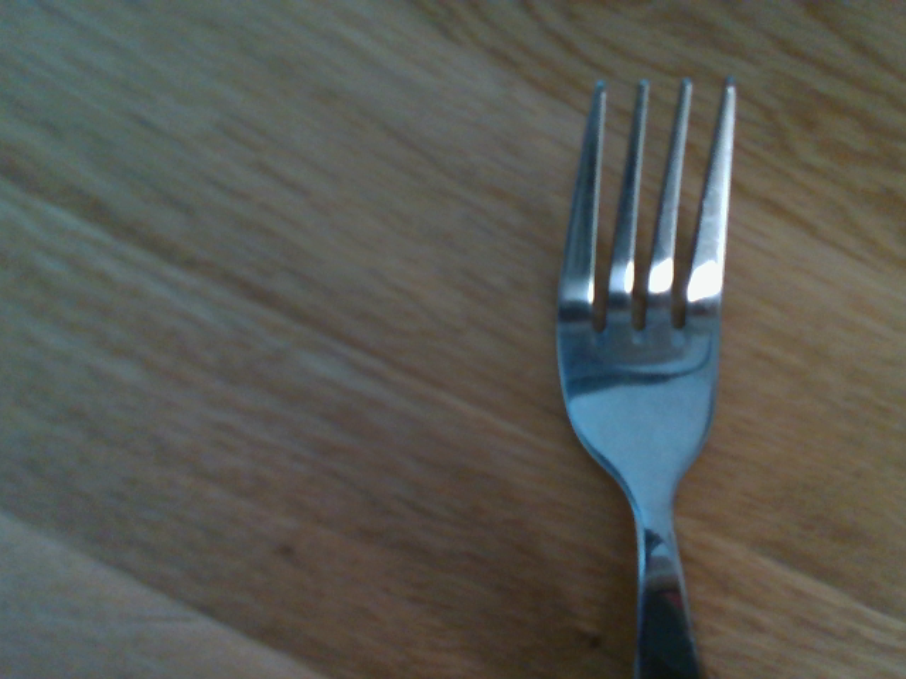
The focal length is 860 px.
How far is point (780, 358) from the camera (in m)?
0.145
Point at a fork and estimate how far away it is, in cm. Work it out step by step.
Position in the image: (640, 403)
Opposite edges: (559, 371), (716, 381)
Apparent span = √((716 - 559)² + (381 - 371)²) = 157 px
Actual span ≈ 2.5 cm
Depth = focal length × actual span / apparent span = 860 × 2.5 / 157 = 13.7 cm
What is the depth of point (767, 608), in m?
0.144
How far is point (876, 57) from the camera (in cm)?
14.6
